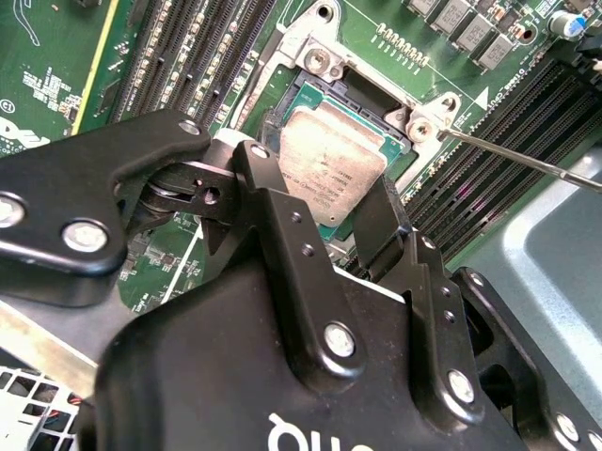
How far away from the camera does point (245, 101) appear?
0.456ft

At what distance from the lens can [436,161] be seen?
15.5 centimetres

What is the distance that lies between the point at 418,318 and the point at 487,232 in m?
0.11

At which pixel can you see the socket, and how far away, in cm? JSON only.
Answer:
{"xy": [329, 94], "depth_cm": 13.4}

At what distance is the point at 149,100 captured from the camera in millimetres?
135

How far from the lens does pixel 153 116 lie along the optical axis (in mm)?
103

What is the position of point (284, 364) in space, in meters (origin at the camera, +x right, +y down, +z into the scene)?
(-0.003, 0.025, 0.065)

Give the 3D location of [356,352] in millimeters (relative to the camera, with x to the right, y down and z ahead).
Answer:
(10, 23, 67)

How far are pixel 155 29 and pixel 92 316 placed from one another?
0.326 ft

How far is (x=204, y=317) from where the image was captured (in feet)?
0.21

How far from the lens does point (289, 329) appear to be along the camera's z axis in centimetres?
6.9

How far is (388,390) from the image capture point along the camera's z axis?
0.234ft

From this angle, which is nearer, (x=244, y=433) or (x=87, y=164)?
(x=244, y=433)

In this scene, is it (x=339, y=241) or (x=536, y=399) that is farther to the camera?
(x=339, y=241)

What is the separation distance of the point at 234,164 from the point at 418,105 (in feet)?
0.24

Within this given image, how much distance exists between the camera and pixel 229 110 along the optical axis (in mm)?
141

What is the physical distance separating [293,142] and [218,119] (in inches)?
1.18

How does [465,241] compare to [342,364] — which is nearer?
[342,364]
